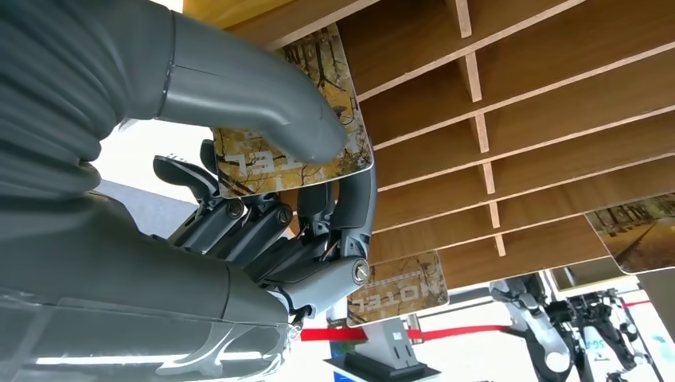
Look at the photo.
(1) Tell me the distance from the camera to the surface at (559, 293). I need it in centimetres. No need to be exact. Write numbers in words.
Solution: Two hundred twenty-two centimetres
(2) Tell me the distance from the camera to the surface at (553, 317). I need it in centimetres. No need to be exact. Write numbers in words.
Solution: One hundred seventy-three centimetres
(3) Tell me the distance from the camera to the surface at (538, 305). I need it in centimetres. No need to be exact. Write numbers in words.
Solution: One hundred seventy-one centimetres
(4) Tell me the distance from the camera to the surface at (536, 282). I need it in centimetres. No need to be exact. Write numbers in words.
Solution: One hundred eighty-six centimetres
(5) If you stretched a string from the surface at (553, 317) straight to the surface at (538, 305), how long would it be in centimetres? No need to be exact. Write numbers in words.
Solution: Eleven centimetres
